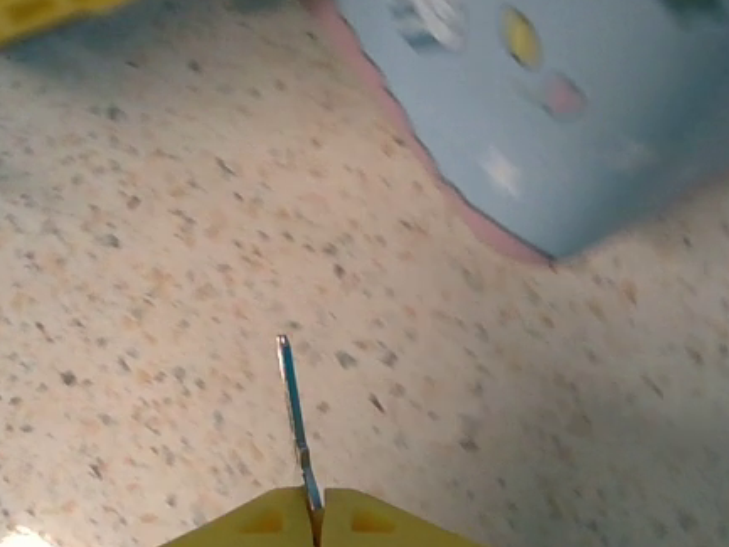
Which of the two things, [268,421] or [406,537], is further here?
[268,421]

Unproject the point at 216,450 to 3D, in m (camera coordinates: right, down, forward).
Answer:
(-0.034, 0.041, 0.148)

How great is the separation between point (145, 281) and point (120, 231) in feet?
0.055

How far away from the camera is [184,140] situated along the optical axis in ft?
0.569

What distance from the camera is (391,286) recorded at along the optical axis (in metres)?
0.152

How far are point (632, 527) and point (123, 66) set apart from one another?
171 millimetres

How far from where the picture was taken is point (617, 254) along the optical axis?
14.6 centimetres

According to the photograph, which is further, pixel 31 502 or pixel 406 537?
pixel 31 502

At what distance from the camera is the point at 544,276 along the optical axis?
147 mm

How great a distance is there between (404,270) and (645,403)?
5.7 cm

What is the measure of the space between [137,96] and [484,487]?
13.6 cm

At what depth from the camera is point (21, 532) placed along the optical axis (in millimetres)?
150

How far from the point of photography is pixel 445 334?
0.483 feet

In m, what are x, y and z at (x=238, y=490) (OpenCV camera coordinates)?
(-0.028, 0.049, 0.145)

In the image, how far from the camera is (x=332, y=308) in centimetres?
15.3

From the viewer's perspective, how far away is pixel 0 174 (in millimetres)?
181

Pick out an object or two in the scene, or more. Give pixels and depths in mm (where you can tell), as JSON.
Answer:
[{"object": "key", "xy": [297, 413]}, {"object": "bench", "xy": [19, 292], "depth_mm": 169}]

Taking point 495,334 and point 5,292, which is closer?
point 495,334
